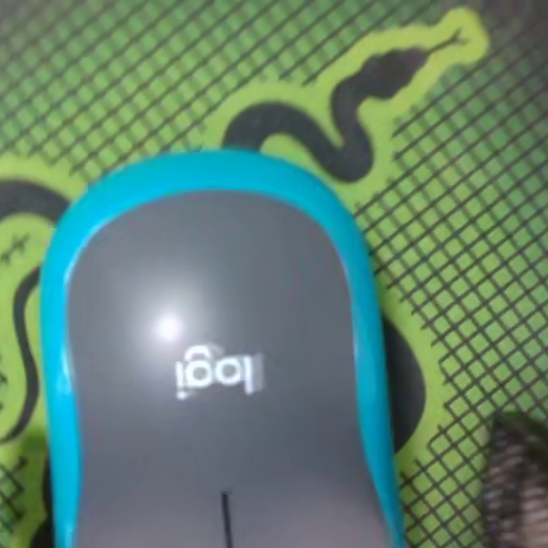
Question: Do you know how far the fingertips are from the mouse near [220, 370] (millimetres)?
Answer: 23 mm

